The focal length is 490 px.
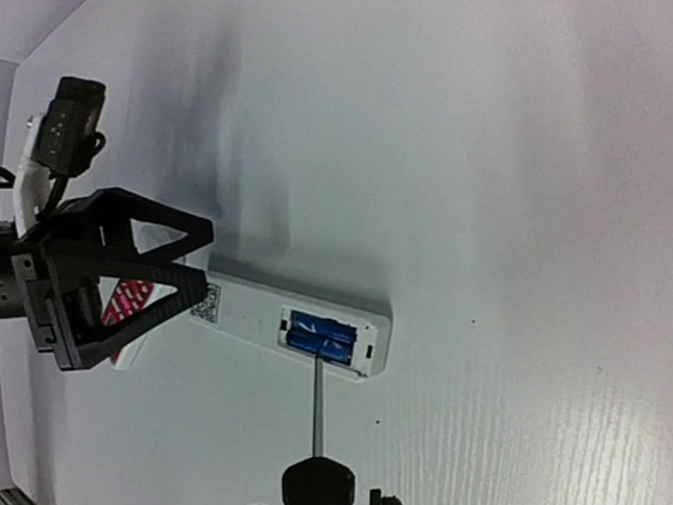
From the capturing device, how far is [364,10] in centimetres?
28.0

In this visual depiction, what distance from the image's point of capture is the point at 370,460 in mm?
262

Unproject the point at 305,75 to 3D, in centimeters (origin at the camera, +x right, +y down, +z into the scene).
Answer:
(-2.0, -11.6, 30.3)

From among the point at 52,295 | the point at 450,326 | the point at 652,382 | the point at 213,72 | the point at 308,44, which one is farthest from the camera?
the point at 213,72

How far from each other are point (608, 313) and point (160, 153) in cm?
35.1

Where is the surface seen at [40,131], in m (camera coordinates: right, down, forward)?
(-0.157, -0.067, 0.221)

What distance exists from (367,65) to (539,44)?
0.10 m

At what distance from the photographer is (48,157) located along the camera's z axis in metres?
0.23

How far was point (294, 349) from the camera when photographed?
27.1 cm

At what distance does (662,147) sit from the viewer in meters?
0.19

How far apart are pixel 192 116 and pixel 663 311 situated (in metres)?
0.34

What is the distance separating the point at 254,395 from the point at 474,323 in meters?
0.16

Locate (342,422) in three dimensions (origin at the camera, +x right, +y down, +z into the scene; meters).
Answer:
(0.004, 0.100, 0.274)

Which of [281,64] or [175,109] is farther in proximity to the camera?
[175,109]

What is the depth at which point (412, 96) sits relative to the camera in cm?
26.0

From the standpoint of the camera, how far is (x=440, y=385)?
242 mm

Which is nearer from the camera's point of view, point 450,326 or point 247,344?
point 450,326

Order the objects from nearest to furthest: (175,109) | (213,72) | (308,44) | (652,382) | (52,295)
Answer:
(652,382)
(52,295)
(308,44)
(213,72)
(175,109)

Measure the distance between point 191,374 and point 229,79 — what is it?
0.23 meters

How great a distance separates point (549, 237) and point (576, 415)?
85 millimetres

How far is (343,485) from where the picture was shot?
0.10 metres

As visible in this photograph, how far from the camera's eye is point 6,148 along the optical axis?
0.65 metres
